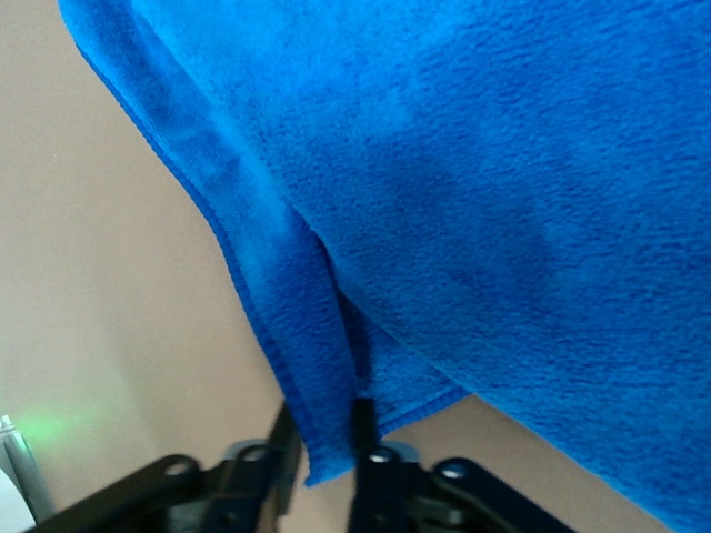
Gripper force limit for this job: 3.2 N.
**Where along the depth axis is the towel at (477, 199), counting from the camera (centimeters)? Digits only.**
12.3

**How far away does the spot at (243, 373) sit from the point where this was shot (centimeters)? Digits only.**
21.3

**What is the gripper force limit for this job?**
3.2 N

**What's the camera depth reading for the spot at (114, 107) (centimeters)? Digits only.**
21.8

**What is the distance between the camera and the spot at (532, 513) (centimeters)? Digits only.**
9.4

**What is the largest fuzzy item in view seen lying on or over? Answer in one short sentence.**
It is over a plain beige surface.

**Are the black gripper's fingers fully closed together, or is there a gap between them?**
Partly open, with a gap

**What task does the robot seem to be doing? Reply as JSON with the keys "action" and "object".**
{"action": "grasping or handling a corner", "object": "blue towel"}

